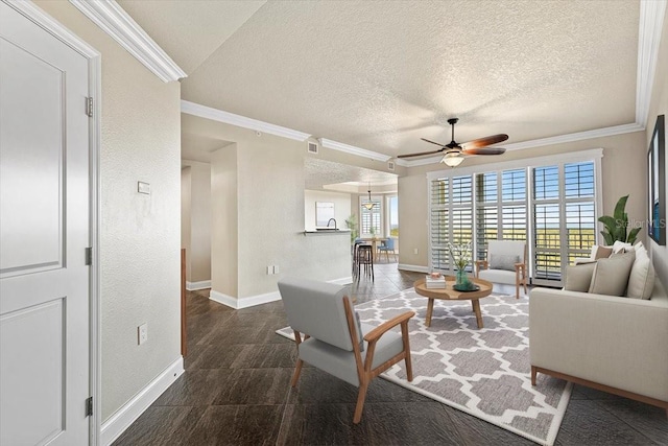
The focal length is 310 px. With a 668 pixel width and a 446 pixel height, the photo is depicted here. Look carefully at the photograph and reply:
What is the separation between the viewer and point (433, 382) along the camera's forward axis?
2.30 metres

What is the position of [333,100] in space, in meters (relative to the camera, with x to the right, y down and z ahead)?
(-0.01, -1.51, 3.78)

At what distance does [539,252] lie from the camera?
5.66 metres

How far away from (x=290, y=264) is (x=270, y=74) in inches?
115

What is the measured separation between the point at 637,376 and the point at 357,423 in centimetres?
169

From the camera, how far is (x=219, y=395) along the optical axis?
7.20ft

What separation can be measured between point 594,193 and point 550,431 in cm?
486

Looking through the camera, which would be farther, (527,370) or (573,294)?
(527,370)

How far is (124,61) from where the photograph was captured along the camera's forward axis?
196 centimetres

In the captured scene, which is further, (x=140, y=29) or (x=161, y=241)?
(x=161, y=241)

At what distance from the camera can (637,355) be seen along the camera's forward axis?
181 cm

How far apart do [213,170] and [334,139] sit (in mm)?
2151

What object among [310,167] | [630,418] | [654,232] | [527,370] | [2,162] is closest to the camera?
[2,162]

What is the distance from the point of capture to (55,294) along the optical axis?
4.81 feet

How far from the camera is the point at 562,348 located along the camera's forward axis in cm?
207

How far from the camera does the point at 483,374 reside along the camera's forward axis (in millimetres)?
2412

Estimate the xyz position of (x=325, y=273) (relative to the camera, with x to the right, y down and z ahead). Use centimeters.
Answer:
(-16, 92, 561)

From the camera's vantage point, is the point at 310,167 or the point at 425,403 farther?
the point at 310,167

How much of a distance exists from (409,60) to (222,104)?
237cm

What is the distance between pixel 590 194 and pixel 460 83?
3631mm

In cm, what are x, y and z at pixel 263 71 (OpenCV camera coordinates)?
(-70, -151, 304)

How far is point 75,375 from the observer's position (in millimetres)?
1559

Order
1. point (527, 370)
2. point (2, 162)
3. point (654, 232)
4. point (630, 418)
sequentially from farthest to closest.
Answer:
point (654, 232), point (527, 370), point (630, 418), point (2, 162)
